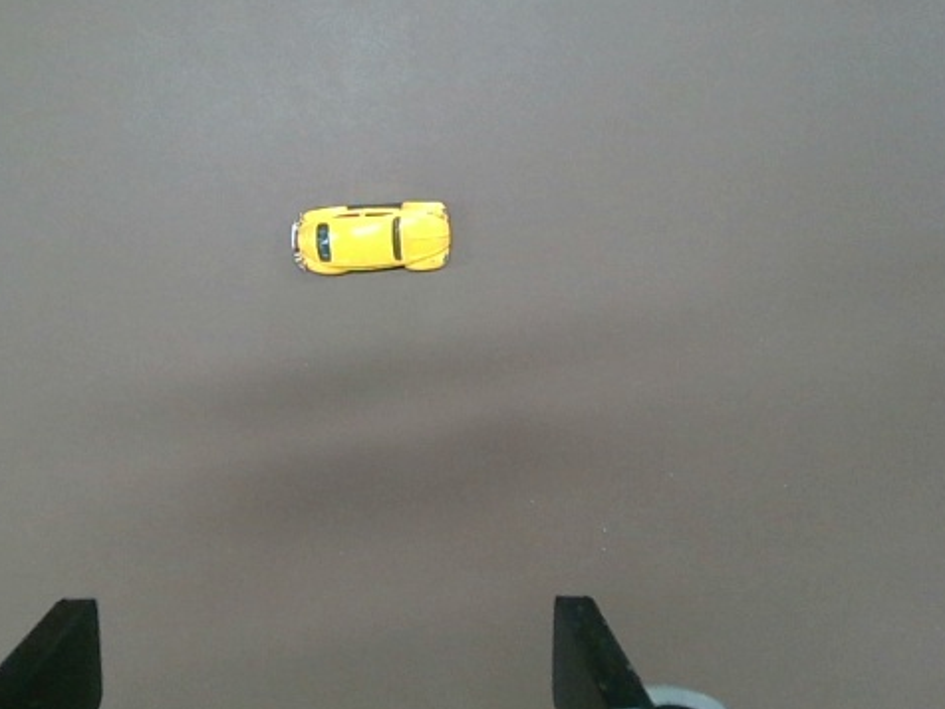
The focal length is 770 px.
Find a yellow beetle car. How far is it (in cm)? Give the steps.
Position in the image: (346, 239)
Opposite edges: (292, 242), (449, 234)
Span in the image = √((449 − 292)² + (242 − 234)²) = 157 px
True span ≈ 10.9 cm
Distance from the camera = focal length × true span / span in the image = 770 × 10.9 / 157 = 53.5 cm
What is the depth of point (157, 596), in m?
0.598
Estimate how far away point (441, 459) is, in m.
0.580
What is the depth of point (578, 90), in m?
0.534
